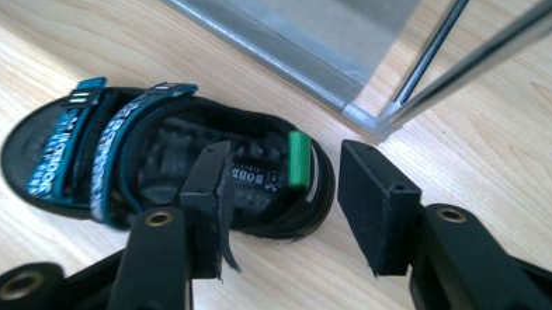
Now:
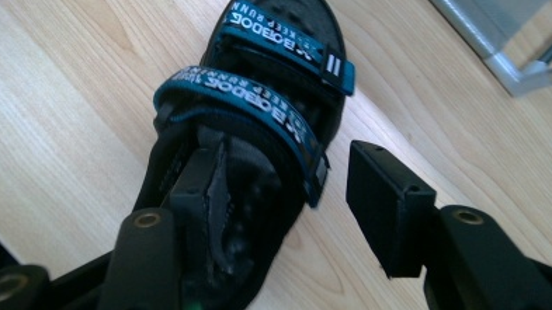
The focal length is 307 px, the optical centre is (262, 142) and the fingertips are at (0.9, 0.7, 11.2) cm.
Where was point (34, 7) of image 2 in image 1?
out of view
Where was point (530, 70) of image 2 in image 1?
[386, 114]
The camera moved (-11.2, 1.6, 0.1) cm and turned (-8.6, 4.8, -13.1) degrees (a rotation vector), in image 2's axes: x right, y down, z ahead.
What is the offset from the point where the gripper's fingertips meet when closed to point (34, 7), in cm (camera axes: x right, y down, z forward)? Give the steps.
Same point in image 1: out of view, so can't triangulate
Depth: about 17.6 cm
Right of the camera: about -13.2 cm
Down from the camera: about -7.9 cm
From the fingertips = (right, down, depth) - fingertips = (-13.2, -7.9, 17.6) - (0.9, 0.7, 11.2) = (-14.1, -8.6, 6.4) cm
Between the fingers? no
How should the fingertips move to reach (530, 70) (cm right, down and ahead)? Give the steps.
Same point in image 1: (386, 114)
Lens distortion: small
With the camera's turn undone = (386, 114) rotated by (8.6, -4.8, 13.1) degrees = (367, 94)
Disparity in x = 367 - 530 = -163 px
Pixels from centre = 367 - 262 = 105 px
Depth = (focal length * move right - pixels from centre * move ahead) / disparity = (307 * (-11.2) - 105 * 0.1) / (-163) = (-3438.4 - 10.5) / (-163) = -3448.9 / (-163) = 21.2 cm
Right of the camera: about 18.7 cm
Down from the camera: about -5.0 cm
From the fingertips = (right, down, depth) - fingertips = (18.7, -5.0, 21.2) - (0.9, 0.7, 11.2) = (17.8, -5.7, 10.0) cm
Between the fingers? no
